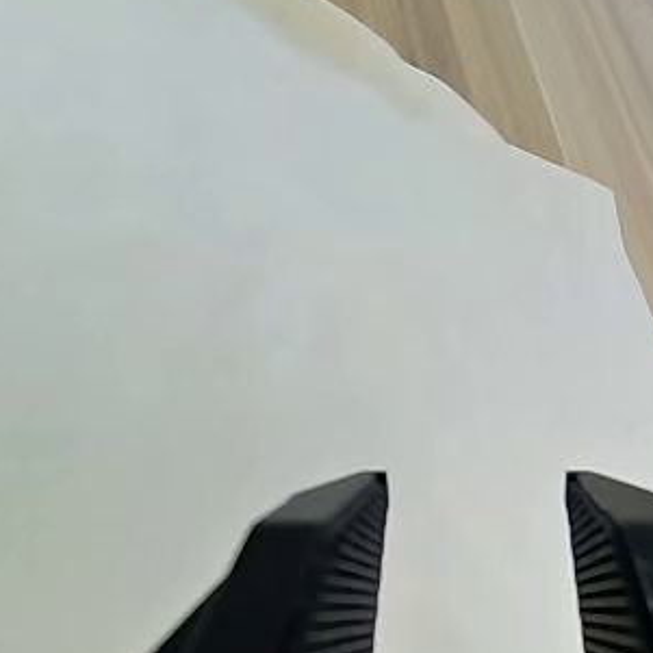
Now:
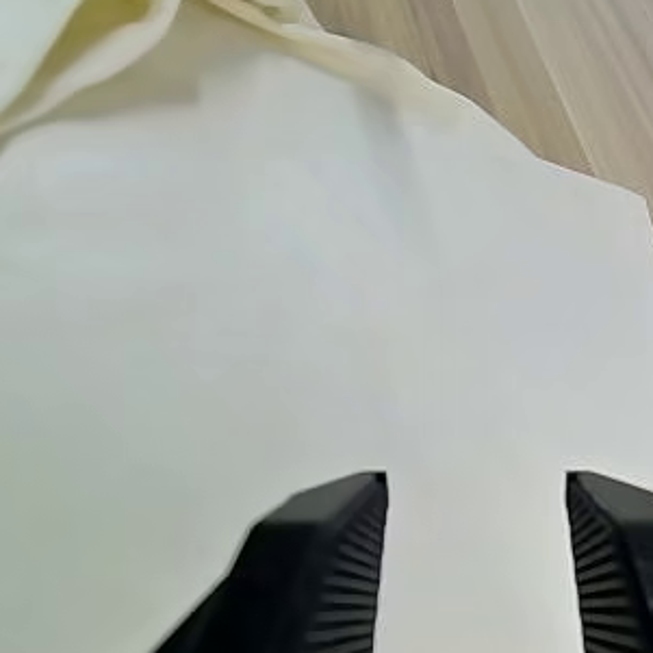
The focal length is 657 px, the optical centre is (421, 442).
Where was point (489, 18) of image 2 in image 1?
[474, 0]
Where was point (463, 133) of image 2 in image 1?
[436, 117]
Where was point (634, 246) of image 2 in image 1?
[599, 238]
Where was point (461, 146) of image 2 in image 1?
[432, 130]
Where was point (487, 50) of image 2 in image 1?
[469, 33]
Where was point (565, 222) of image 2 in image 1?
[531, 211]
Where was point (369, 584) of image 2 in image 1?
on the gripper
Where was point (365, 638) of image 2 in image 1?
on the gripper
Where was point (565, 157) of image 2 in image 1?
[538, 146]
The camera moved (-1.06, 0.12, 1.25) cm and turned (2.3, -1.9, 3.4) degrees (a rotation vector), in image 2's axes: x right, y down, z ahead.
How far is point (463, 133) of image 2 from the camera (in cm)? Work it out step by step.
In image 1: (436, 117)
Lens distortion: small
Corrected for the turn = (436, 117) rotated by (-2.3, 1.9, -3.4) degrees = (439, 148)
Parallax in x = 439 - 463 = -24 px
Pixels from centre = 439 - 421 = 18 px
Depth = (focal length * move right - pixels from centre * move ahead) / parallax = (657 * (-1.06) - 18 * 1.25) / (-24) = (-696.42 - 22.5) / (-24) = -718.92 / (-24) = 30.0 cm
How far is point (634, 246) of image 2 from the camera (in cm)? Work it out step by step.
In image 1: (599, 238)
Lens distortion: small
Corrected for the turn = (599, 238) rotated by (-2.3, 1.9, -3.4) degrees = (609, 254)
Parallax in x = 609 - 634 = -25 px
Pixels from centre = 609 - 421 = 188 px
Depth = (focal length * move right - pixels from centre * move ahead) / parallax = (657 * (-1.06) - 188 * 1.25) / (-25) = (-696.42 - 235) / (-25) = -931.42 / (-25) = 37.3 cm
